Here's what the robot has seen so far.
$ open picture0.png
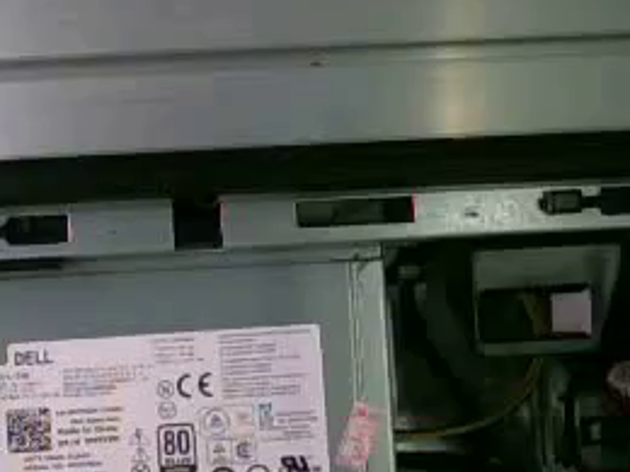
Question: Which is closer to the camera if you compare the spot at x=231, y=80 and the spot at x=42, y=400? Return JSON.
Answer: {"estimate": "spot at x=42, y=400"}

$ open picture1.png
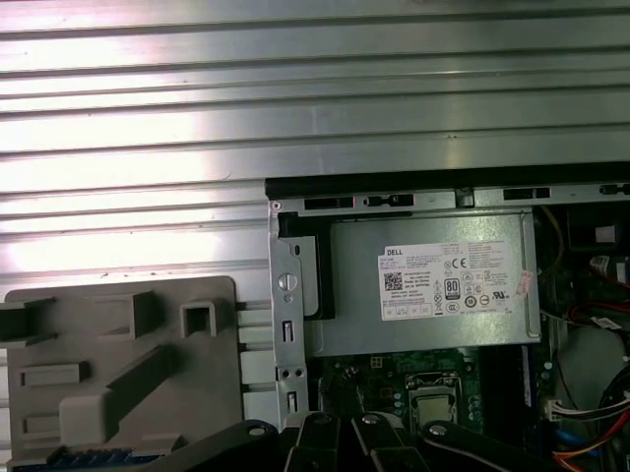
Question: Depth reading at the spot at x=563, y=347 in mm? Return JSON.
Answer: {"estimate_mm": 375}

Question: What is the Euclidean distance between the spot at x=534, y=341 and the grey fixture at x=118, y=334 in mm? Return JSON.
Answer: {"estimate_mm": 320}

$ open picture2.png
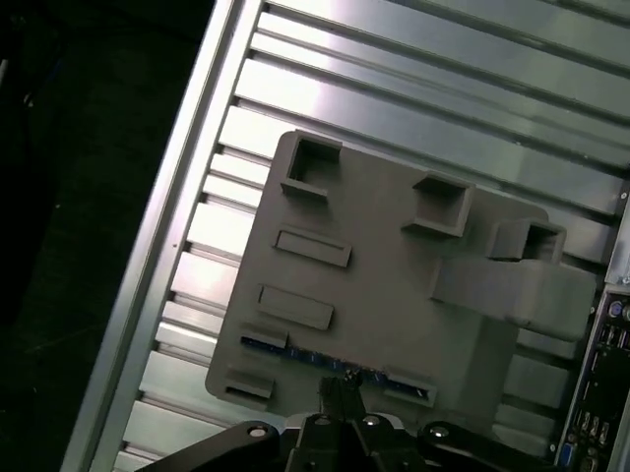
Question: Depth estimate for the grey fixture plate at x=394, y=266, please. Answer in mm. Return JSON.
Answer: {"estimate_mm": 293}

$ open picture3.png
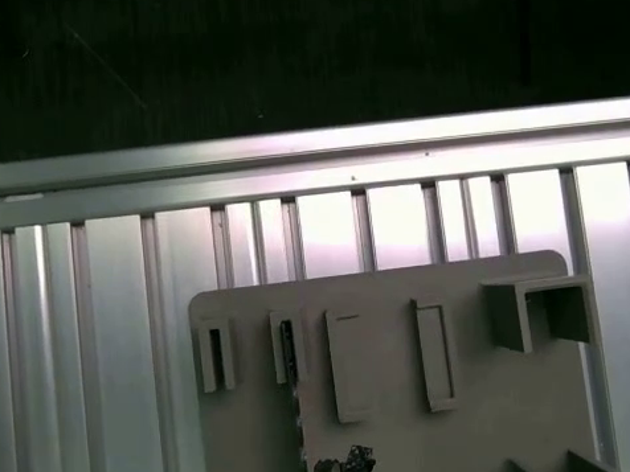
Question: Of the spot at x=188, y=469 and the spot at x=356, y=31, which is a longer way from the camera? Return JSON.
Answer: {"estimate": "spot at x=356, y=31"}

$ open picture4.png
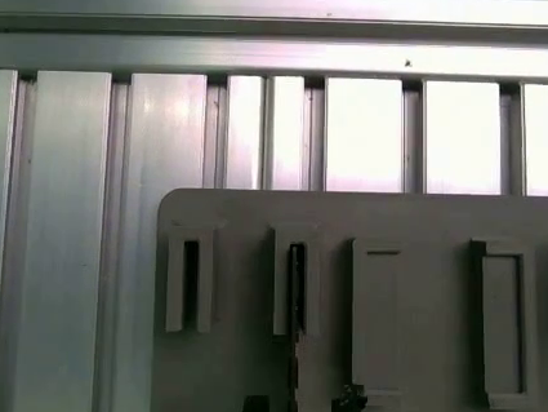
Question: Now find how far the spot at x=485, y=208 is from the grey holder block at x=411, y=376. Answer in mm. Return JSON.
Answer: {"estimate_mm": 70}

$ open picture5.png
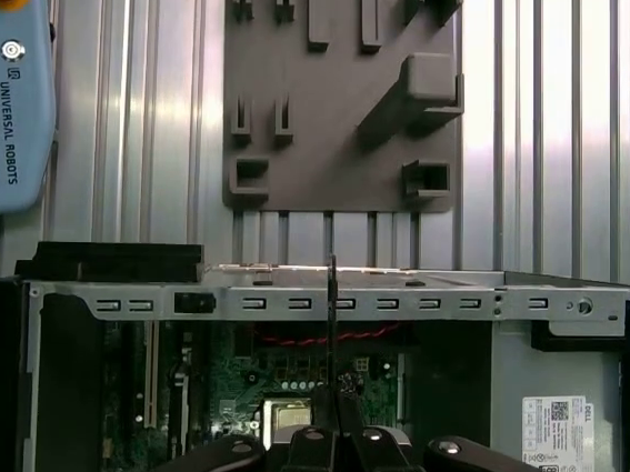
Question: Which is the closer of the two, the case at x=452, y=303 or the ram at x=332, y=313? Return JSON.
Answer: {"estimate": "ram"}

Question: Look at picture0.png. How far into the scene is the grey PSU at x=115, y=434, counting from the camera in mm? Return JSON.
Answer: {"estimate_mm": 215}

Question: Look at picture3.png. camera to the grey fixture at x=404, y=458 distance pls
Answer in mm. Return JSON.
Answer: {"estimate_mm": 277}

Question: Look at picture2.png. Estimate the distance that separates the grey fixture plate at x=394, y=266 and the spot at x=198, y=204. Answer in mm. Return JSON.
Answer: {"estimate_mm": 156}

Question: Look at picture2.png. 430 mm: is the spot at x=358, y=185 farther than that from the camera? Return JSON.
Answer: {"estimate": false}

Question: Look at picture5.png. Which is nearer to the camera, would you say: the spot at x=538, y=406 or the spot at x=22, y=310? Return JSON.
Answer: {"estimate": "spot at x=22, y=310"}

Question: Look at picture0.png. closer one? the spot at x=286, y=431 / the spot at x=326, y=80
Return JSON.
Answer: {"estimate": "spot at x=286, y=431"}

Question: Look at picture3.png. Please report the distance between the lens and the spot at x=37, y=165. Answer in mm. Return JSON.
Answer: {"estimate_mm": 286}

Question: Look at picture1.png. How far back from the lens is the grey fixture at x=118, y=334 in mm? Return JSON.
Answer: {"estimate_mm": 336}

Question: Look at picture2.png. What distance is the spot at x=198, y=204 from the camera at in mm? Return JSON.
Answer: {"estimate_mm": 299}

